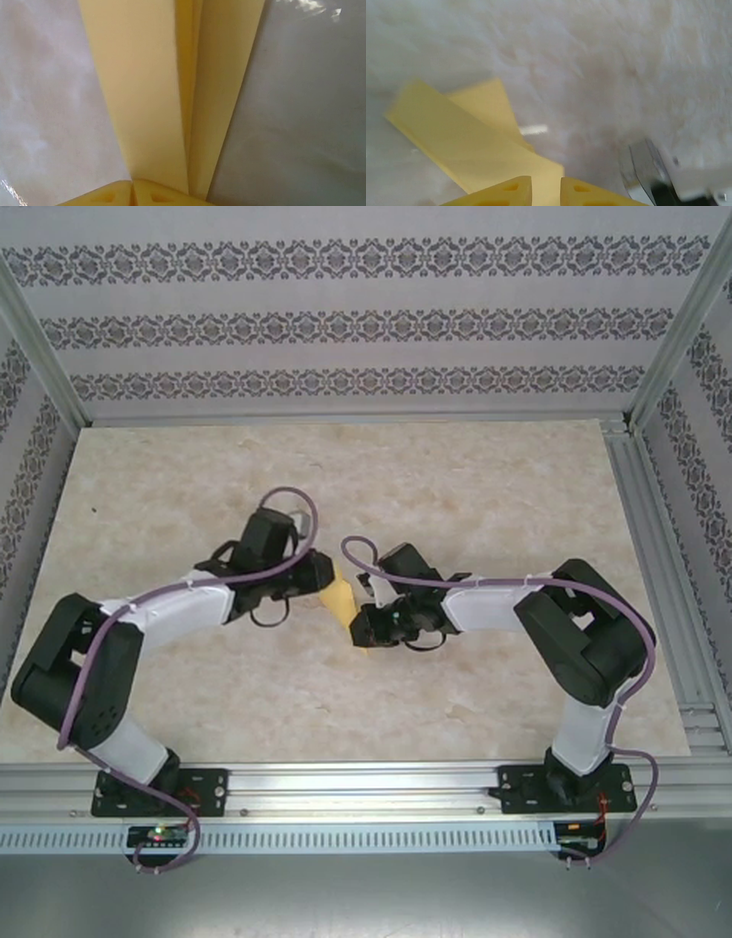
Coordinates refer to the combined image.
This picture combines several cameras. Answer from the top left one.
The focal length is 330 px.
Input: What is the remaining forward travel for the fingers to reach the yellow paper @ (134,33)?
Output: Roughly 0.4 in.
